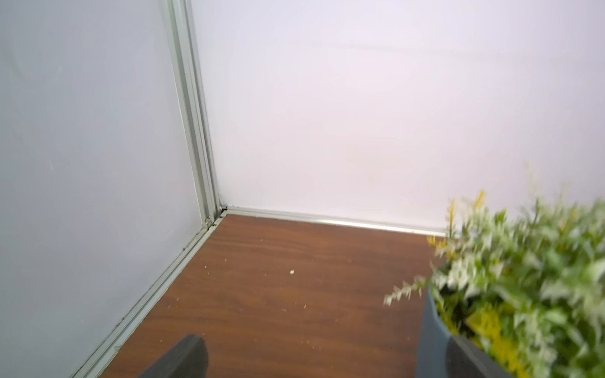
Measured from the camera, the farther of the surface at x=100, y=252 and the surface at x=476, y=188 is the surface at x=476, y=188.
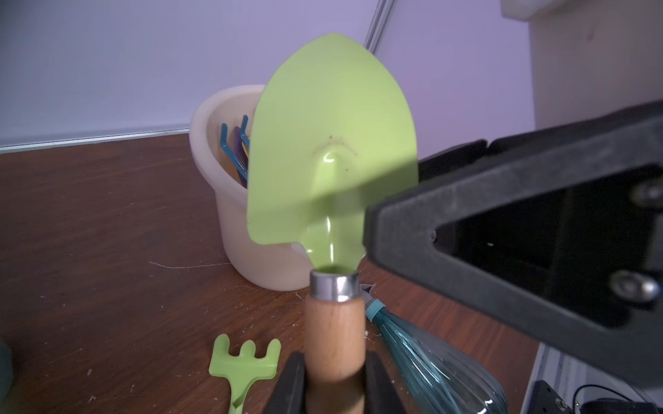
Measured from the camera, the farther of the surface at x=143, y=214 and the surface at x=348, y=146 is the surface at x=143, y=214.
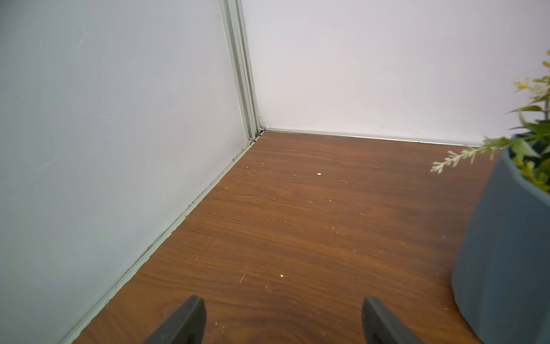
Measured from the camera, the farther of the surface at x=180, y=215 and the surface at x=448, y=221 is the surface at x=180, y=215.
